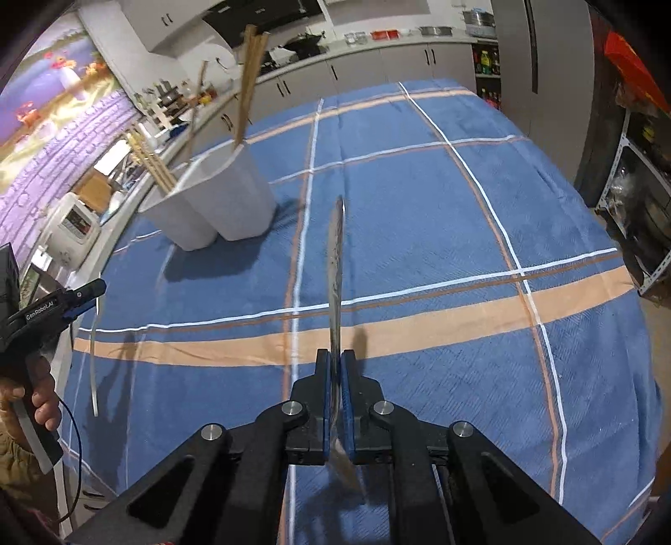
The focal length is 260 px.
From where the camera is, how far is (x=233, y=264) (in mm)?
263

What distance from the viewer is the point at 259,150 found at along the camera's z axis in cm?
40.9

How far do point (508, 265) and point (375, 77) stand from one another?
2.082 m

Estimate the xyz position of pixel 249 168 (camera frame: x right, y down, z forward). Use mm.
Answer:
(-80, -119, 223)

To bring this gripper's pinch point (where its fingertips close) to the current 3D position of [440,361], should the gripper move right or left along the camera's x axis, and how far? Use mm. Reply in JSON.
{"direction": "right", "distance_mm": 70}

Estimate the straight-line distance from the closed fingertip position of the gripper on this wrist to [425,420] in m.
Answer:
0.072

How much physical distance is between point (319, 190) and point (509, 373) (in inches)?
10.28

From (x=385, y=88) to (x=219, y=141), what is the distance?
1.416ft

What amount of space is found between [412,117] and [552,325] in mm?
351

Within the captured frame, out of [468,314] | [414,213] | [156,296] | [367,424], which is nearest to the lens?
[367,424]

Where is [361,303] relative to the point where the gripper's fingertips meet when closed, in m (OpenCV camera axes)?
(0.021, -0.027, 0.064)

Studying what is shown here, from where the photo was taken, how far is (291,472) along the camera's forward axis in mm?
143

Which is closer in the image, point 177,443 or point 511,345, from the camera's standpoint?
point 511,345

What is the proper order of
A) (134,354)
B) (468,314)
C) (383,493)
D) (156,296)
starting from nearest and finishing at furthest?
(383,493), (468,314), (134,354), (156,296)

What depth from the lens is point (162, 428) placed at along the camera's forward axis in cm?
18.7

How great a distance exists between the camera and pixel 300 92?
158.4 cm

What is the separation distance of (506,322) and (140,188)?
3.944 feet

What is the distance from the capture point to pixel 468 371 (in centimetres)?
14.3

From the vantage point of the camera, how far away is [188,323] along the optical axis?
0.242 m

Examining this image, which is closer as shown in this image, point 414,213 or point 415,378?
point 415,378

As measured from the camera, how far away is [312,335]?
19.3 centimetres

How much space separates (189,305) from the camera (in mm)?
256

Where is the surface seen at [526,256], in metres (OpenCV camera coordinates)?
(0.158, -0.028, 0.164)

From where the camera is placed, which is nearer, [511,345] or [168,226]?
[511,345]

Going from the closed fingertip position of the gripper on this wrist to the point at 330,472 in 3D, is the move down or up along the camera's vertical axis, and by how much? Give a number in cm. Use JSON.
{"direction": "down", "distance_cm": 8.2}

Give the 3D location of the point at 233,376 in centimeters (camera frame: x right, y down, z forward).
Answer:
(-8.1, 7.1, 19.5)

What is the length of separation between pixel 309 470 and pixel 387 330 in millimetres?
112
